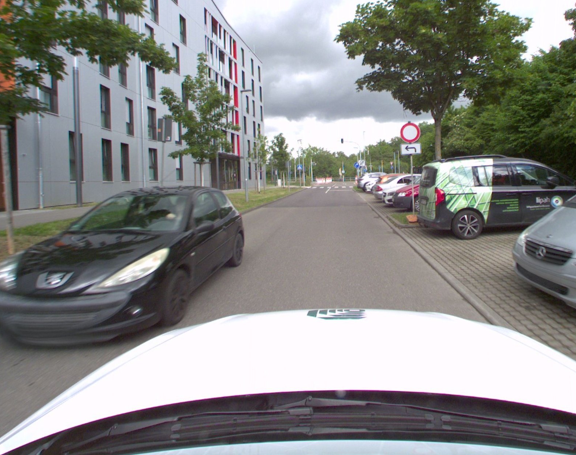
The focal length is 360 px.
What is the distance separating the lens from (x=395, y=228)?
32.4 ft

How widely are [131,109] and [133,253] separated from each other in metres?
22.0

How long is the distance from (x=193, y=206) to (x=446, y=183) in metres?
5.38

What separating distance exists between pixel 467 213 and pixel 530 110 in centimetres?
1398

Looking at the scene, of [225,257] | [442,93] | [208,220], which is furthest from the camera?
[442,93]

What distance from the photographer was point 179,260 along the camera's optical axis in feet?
14.0

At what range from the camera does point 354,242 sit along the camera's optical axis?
8276 millimetres

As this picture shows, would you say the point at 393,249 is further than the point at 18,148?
No

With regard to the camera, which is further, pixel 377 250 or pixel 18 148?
pixel 18 148

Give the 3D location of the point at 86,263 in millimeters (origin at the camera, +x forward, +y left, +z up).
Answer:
(3925, 1984, -327)

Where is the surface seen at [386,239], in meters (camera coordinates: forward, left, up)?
(8.54, -2.42, -0.28)

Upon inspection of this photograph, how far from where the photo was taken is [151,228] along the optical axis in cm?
476

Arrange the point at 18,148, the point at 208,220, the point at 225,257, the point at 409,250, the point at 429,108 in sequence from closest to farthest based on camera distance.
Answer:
1. the point at 208,220
2. the point at 225,257
3. the point at 409,250
4. the point at 429,108
5. the point at 18,148

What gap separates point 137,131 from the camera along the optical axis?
924 inches

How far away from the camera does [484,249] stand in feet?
21.5

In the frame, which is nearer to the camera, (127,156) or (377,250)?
(377,250)

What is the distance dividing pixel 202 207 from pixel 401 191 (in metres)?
9.75

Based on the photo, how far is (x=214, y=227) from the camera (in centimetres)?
508

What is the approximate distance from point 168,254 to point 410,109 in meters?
10.6

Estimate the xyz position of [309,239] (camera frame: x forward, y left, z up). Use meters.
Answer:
(8.90, -0.58, -0.28)

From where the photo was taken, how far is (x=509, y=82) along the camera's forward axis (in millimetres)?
9437

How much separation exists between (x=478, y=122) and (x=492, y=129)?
129 centimetres

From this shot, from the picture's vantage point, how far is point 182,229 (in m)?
4.73
